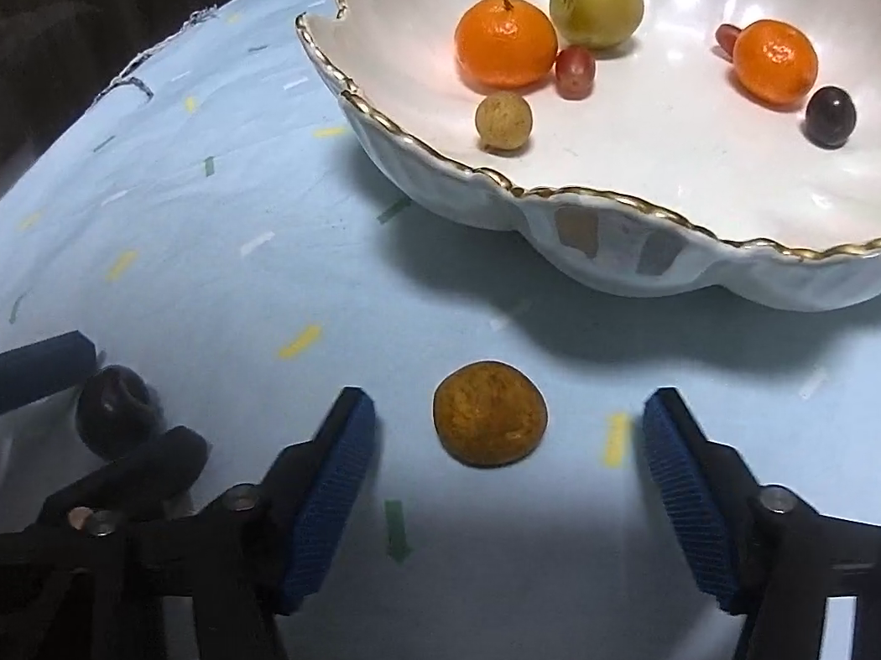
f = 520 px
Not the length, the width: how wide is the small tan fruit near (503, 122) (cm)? 2.1cm
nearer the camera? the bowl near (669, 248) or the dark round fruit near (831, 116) the bowl
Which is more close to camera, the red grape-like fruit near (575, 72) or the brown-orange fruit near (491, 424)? the brown-orange fruit
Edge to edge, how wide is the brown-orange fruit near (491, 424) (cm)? 2.7cm
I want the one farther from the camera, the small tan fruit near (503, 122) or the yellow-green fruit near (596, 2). the yellow-green fruit
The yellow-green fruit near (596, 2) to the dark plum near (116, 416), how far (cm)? 25.0cm
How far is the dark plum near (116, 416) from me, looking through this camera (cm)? 10.9cm
